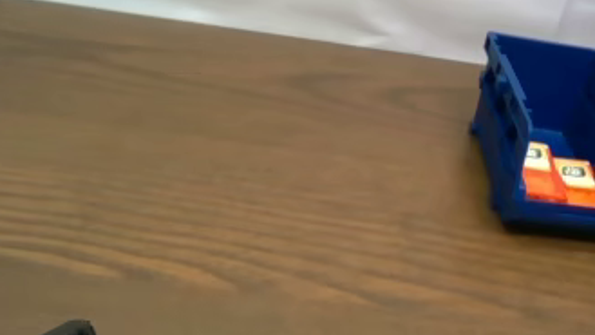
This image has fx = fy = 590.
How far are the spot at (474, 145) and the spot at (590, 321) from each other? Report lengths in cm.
Looks like 18.4 centimeters.
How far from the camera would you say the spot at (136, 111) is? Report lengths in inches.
18.4 inches, roughly.
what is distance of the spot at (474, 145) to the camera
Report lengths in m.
That's 0.471 meters.
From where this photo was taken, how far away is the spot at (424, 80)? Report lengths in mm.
It's about 560 millimeters away.
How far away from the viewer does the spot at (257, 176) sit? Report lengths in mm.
Around 412 millimeters.
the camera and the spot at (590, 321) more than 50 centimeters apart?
No.
